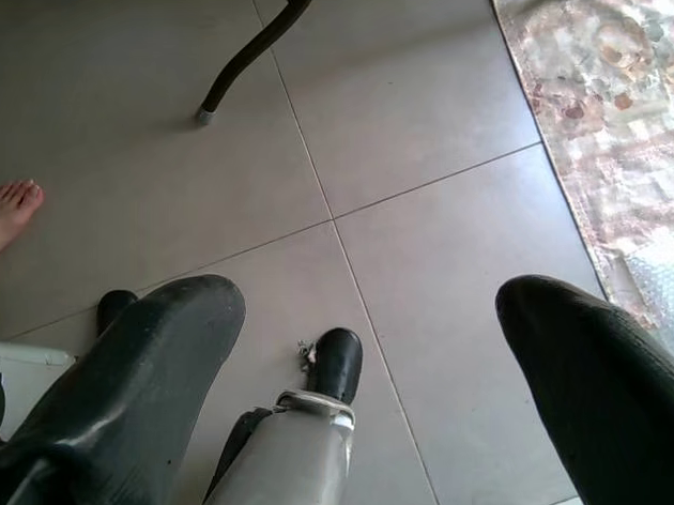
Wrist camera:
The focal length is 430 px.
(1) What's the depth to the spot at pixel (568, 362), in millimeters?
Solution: 75 millimeters.
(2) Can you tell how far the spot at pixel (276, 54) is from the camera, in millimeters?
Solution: 701 millimeters.
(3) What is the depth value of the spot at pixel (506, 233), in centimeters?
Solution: 66.2 centimeters.
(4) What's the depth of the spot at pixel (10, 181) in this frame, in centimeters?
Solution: 72.0 centimeters.
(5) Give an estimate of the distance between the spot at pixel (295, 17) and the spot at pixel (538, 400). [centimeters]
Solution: 56.6 centimeters.
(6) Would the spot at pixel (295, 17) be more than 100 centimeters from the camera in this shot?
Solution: No.
